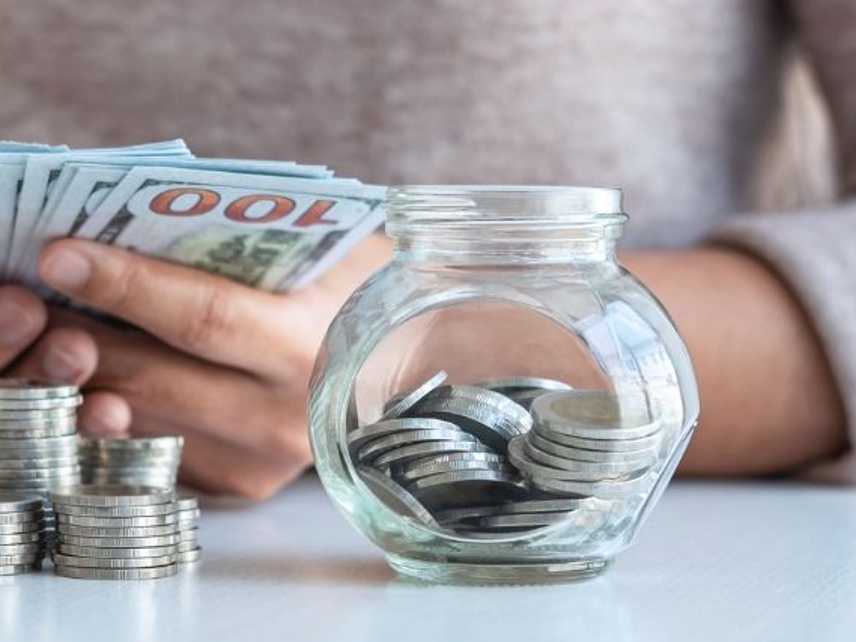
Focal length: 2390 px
Q1. So is the glass jar further from the camera than 110 centimetres, would you say?
A1. No.

Q2. What's the depth to the 100 dollar bill at (x=238, y=221), in cm? Use a full sentence.
A2. Relative to the camera, the 100 dollar bill at (x=238, y=221) sits at a depth of 57.7 centimetres.

Q3. Please determine whether the spot at (x=244, y=93) is closer to the camera than the fan of banknotes.
A3. No.

Q4. Need depth of the silver coin at (x=115, y=552) from the camera. (Unit: cm) Use a full sentence.
A4. The distance between the lens and the silver coin at (x=115, y=552) is 52.6 centimetres.

Q5. Can you tell if the spot at (x=497, y=299) is more than 83 centimetres away from the camera?
A5. No.

Q6. How much farther from the camera is the spot at (x=646, y=142) than the spot at (x=829, y=385), in cm? Use a full sentence.
A6. Along the viewing axis, the spot at (x=646, y=142) lies beyond the spot at (x=829, y=385) by 12.3 centimetres.

